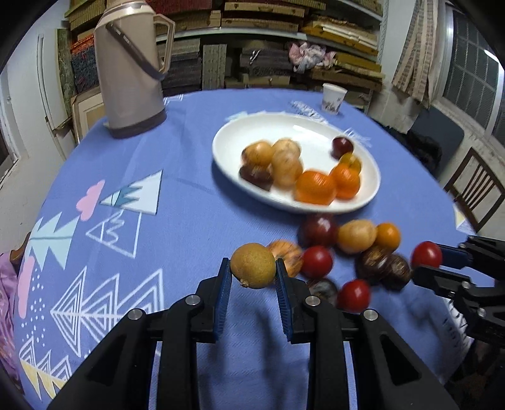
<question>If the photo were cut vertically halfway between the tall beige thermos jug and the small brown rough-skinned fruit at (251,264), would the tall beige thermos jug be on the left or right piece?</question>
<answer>left</answer>
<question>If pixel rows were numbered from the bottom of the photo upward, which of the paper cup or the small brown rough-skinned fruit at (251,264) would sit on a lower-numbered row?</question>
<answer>the small brown rough-skinned fruit</answer>
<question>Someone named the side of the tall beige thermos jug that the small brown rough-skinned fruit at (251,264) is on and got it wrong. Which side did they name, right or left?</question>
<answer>left</answer>
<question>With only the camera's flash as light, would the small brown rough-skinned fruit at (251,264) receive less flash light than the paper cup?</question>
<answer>no</answer>
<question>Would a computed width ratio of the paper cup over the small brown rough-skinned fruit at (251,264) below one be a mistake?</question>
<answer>yes</answer>
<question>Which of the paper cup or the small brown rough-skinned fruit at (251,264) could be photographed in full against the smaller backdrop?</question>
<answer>the small brown rough-skinned fruit</answer>
